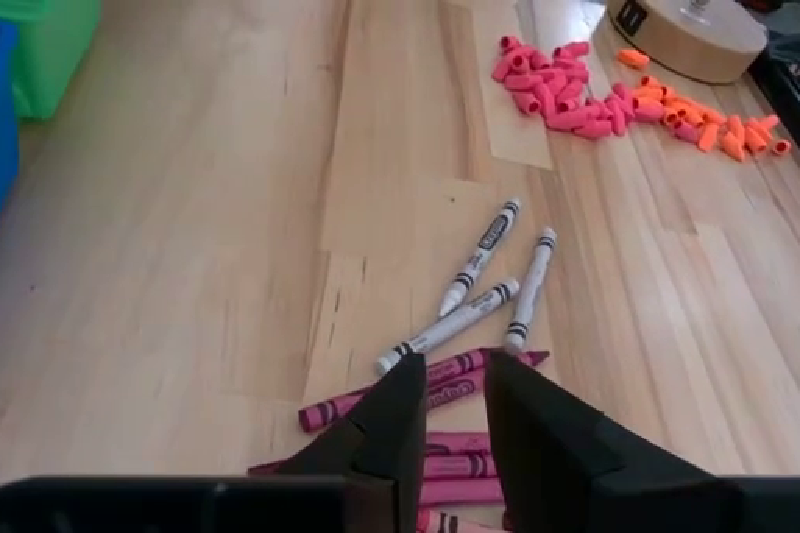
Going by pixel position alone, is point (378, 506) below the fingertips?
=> yes
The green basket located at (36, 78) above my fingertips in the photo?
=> yes
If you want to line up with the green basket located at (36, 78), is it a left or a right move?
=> left
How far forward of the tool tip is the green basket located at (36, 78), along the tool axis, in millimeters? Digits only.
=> 121
